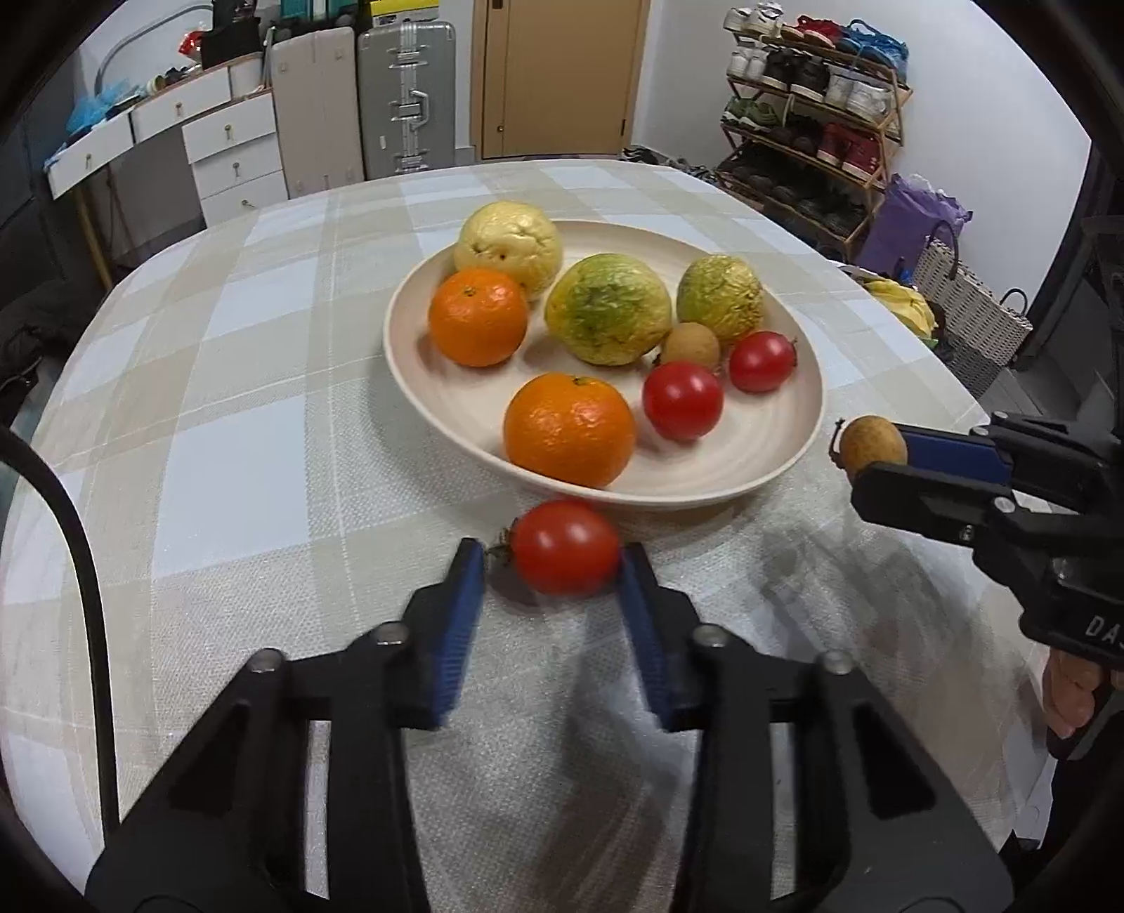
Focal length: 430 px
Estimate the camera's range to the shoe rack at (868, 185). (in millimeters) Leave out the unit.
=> 897
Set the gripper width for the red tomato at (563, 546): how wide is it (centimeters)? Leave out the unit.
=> 3.0
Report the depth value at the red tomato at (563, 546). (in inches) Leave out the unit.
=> 4.3
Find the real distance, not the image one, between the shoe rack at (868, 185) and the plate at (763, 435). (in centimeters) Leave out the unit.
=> 140.9
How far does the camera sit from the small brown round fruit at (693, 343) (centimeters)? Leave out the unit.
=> 16.6
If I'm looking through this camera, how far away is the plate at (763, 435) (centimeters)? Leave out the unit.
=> 16.6
